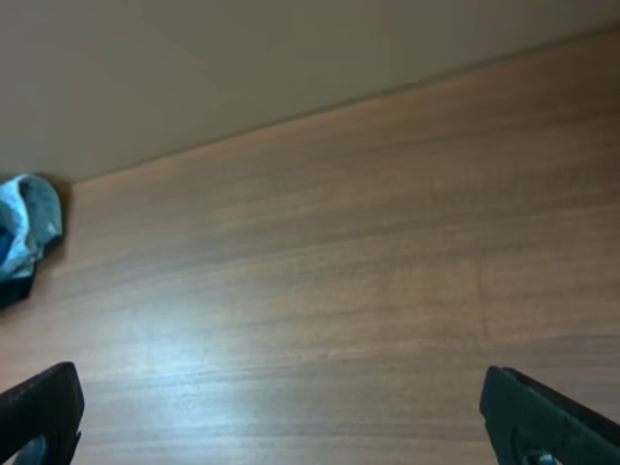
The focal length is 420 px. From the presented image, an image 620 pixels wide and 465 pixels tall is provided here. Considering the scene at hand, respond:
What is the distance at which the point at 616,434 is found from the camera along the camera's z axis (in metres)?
0.065

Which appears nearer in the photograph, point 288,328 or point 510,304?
point 510,304

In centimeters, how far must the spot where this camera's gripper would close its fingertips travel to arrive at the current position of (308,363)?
42.3

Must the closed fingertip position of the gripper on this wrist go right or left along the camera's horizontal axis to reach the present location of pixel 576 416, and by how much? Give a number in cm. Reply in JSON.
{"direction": "right", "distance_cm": 4.8}

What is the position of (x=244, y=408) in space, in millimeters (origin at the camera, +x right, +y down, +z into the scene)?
(-79, 212, 499)

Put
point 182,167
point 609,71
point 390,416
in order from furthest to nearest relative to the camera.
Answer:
point 182,167, point 609,71, point 390,416

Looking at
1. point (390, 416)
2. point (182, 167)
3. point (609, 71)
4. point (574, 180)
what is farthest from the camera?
point (182, 167)

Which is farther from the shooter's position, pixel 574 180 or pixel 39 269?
pixel 39 269

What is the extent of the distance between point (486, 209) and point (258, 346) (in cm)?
32.6

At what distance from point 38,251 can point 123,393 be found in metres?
0.326

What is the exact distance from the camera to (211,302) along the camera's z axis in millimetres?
577

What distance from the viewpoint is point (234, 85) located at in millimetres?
590

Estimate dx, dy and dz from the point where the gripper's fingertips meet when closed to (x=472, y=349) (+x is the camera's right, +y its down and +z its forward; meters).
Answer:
(0.177, 0.090, 0.358)

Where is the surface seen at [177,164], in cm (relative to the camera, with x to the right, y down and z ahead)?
(-23.0, -11.8, 71.7)

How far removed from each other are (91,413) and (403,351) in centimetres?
43.3

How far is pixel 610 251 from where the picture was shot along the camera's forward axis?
0.452 meters

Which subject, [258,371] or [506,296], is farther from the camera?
[258,371]

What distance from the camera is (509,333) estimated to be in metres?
0.448

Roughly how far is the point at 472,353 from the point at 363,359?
0.116 m

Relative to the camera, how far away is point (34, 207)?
2.404 ft

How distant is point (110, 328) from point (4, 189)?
0.346 m

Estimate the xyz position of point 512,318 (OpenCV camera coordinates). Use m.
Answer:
(0.214, 0.091, 0.453)

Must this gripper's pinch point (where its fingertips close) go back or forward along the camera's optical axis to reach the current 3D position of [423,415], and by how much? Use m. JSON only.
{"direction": "forward", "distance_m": 0.345}

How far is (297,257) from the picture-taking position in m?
0.566

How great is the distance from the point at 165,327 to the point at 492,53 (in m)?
0.590

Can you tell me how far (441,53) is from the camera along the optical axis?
569 mm

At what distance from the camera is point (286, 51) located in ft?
1.780
